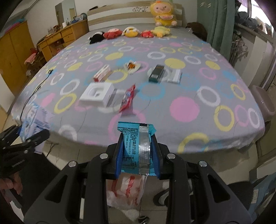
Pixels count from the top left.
Question: Distance of the trash bag at [126, 191] from camera < 30 centimeters? True or false?
Answer: false

Question: Can you tell how far the wooden desk at [60, 39] is from the camera? [centimeters]
Answer: The depth is 136.8 centimeters.

Question: Are the camera and the red wrapper at [127, 99] separated by more than 20 centimeters? True or false?
Answer: true

Question: distance from the trash bag at [126, 191] to the surface at [62, 66]? [centimeters]
Answer: Estimated: 94.9 centimeters.

Question: Compute the norm of the vector from the blue snack wrapper at [136, 148] to the white packet at [175, 77]. [centimeters]
Answer: Estimated: 37.2 centimeters.

Question: does the white packet at [175, 77] sit closer to the lens than the orange packet at [132, 66] does
True or false?
Answer: true

Question: Compare the depth of the dark green box at [156, 73] and the surface at [114, 190]. Which is farther?
Answer: That's the surface at [114, 190].

